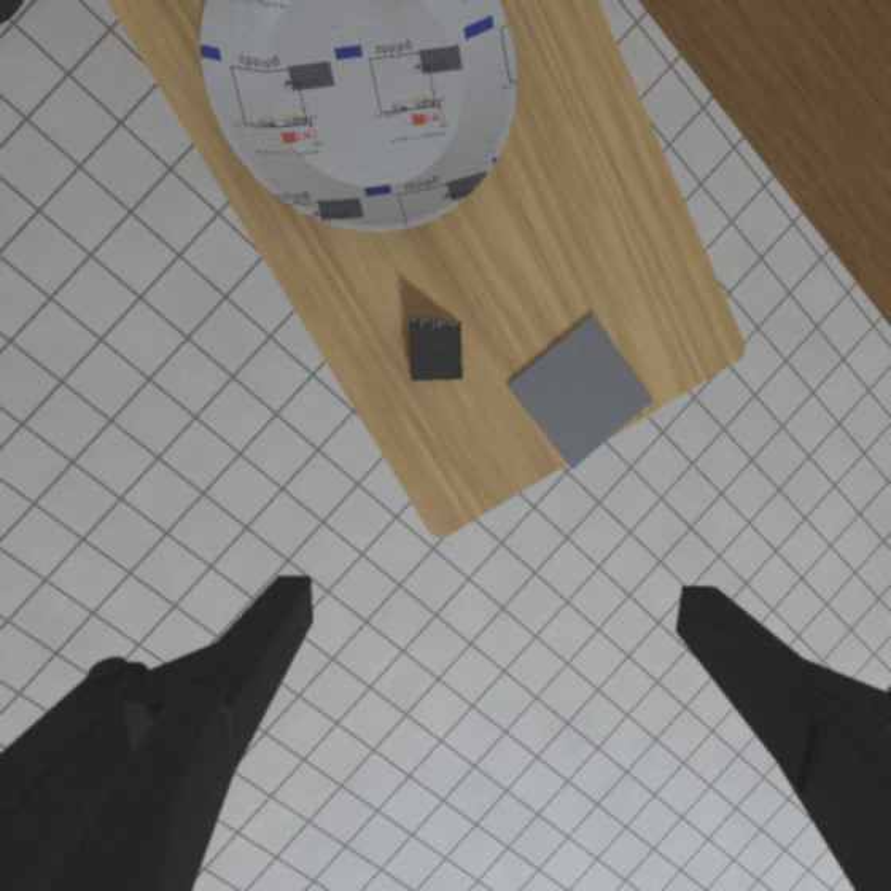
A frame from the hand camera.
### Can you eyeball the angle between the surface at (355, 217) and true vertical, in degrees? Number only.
64

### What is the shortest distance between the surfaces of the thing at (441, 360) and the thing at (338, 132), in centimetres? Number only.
6

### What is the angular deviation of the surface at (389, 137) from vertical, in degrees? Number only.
90

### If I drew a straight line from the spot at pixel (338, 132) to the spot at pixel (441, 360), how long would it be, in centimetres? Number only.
18

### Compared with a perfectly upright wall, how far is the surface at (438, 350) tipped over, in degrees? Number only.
51

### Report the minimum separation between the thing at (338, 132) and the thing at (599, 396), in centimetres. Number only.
13

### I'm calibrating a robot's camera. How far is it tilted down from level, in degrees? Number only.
80

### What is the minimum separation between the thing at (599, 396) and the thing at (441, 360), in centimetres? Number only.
4

